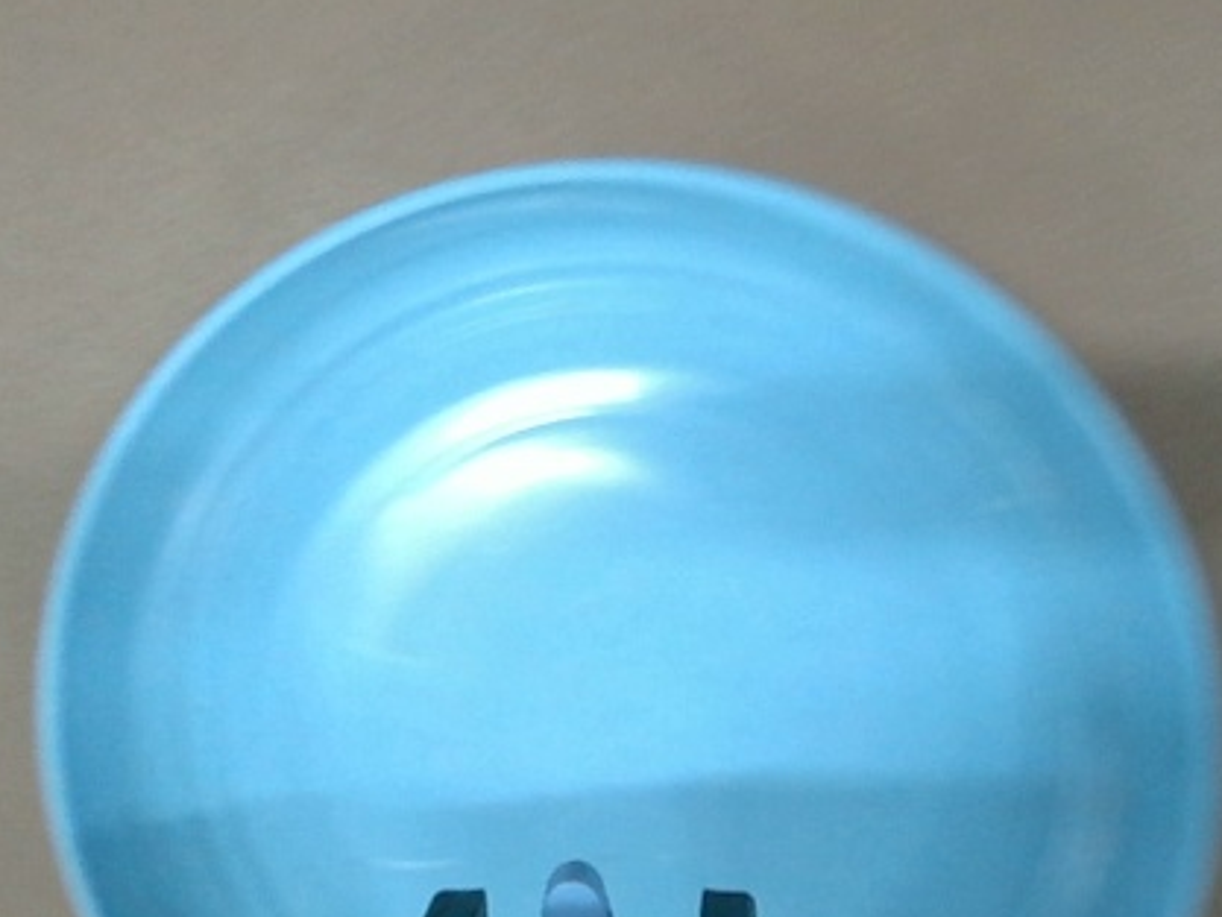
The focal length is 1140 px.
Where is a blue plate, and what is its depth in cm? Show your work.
Location: (640, 520)
Edges: (49, 611), (1212, 631)
Apparent span = sqrt((1212 - 49)**2 + (631 - 611)**2) = 1163 px
Actual span ~ 19.2 cm
Depth = focal length * actual span / apparent span = 1140 * 19.2 / 1163 = 18.8 cm
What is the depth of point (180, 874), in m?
0.216
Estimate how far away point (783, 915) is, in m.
0.214
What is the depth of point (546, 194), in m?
0.177
